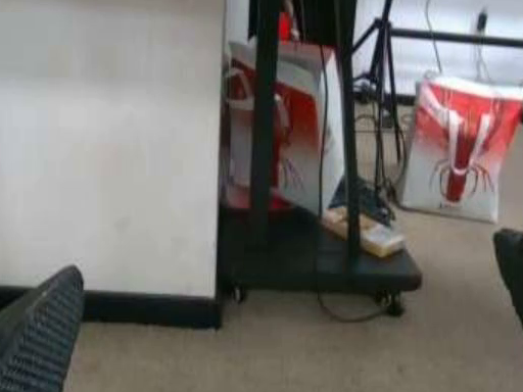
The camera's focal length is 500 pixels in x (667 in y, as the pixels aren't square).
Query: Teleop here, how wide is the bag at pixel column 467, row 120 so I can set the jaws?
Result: 0.26 m
